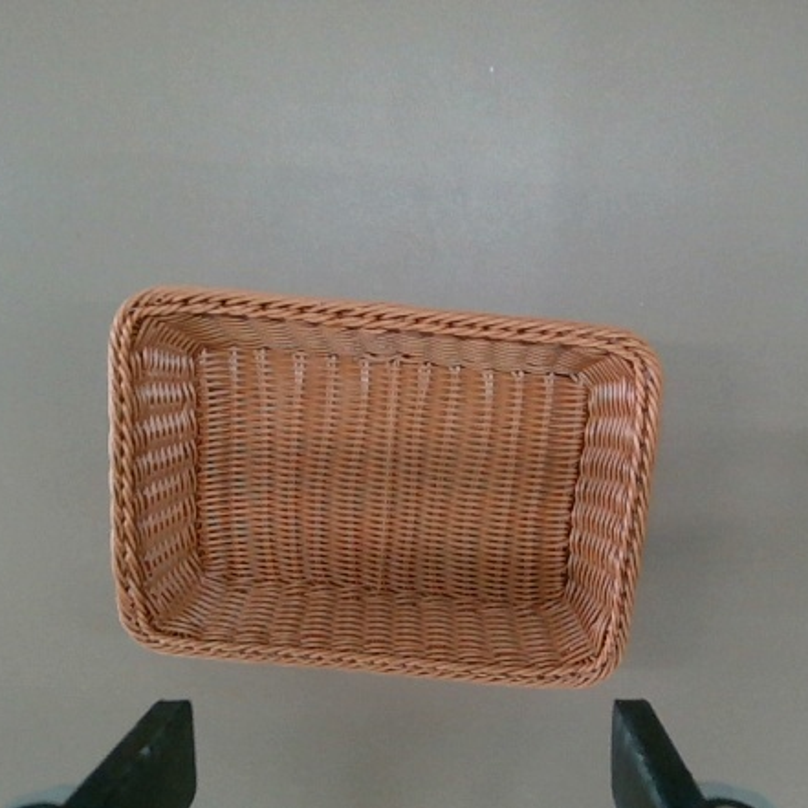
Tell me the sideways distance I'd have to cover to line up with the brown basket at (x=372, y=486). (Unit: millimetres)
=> left by 45 mm
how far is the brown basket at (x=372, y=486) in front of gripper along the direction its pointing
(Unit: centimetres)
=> about 35 cm
